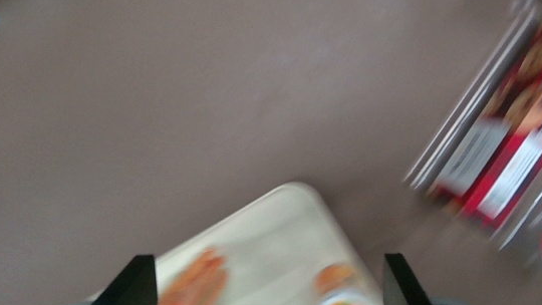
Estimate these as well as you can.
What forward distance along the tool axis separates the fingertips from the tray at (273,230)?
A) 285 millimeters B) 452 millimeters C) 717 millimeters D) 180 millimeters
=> A) 285 millimeters
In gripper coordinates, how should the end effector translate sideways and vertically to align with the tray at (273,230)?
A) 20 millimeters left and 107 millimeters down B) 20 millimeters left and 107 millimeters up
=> A) 20 millimeters left and 107 millimeters down
